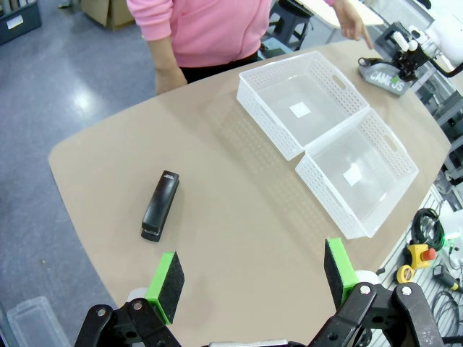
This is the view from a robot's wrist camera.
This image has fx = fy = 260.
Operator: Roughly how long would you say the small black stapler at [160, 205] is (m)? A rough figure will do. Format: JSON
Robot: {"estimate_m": 0.12}
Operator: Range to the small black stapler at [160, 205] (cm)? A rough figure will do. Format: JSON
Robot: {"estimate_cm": 40}
